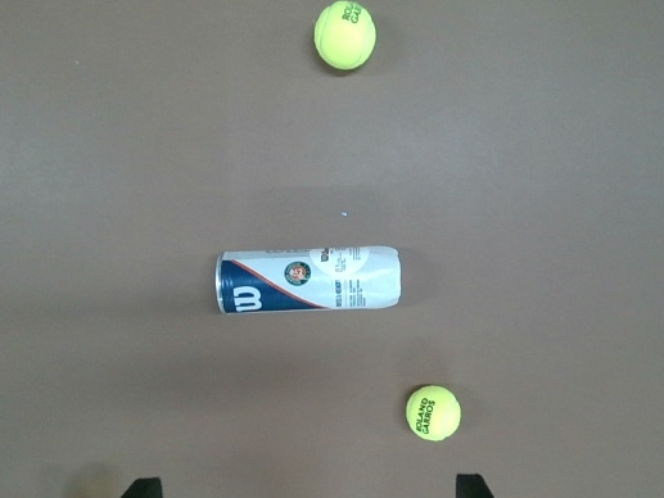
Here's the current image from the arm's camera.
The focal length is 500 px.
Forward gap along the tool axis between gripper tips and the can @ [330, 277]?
408 mm
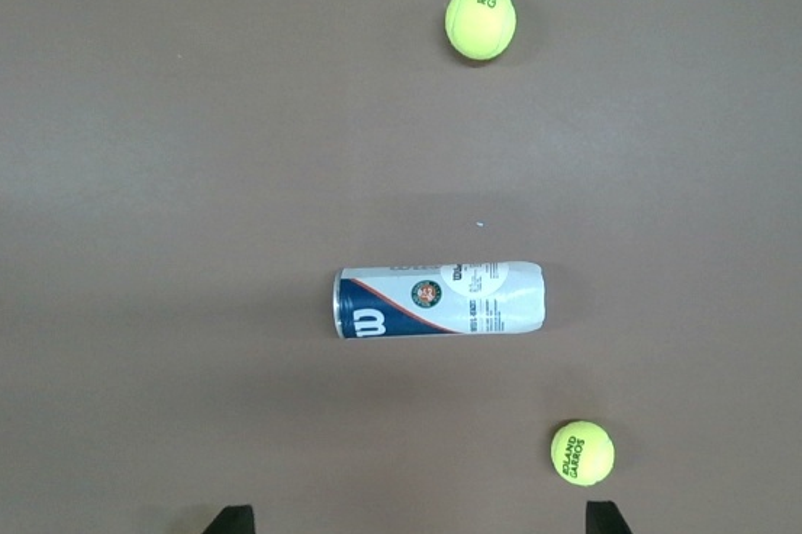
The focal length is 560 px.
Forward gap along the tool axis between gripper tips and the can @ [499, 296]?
398 mm
